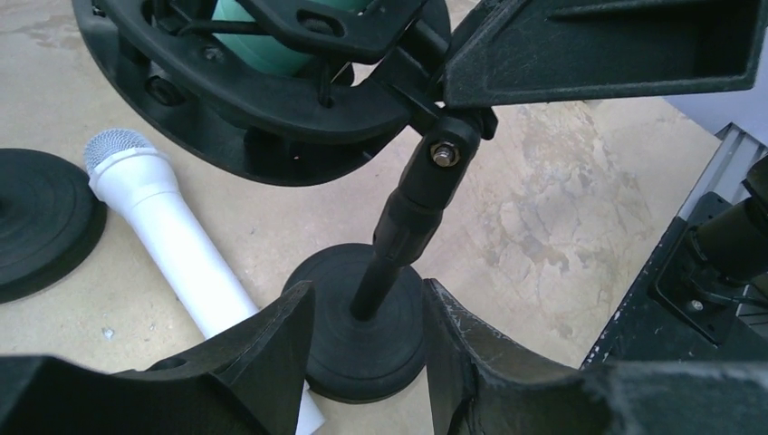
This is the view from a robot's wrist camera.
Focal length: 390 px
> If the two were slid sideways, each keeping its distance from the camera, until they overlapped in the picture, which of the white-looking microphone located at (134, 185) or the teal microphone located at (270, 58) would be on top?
The teal microphone
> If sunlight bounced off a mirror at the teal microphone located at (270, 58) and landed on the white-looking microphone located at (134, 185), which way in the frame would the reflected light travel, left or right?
Left
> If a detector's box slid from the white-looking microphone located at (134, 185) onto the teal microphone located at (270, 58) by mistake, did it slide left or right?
Right
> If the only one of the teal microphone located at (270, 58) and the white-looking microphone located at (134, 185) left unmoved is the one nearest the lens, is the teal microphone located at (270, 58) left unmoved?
Yes
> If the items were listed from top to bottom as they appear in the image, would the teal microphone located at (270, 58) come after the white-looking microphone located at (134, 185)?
No
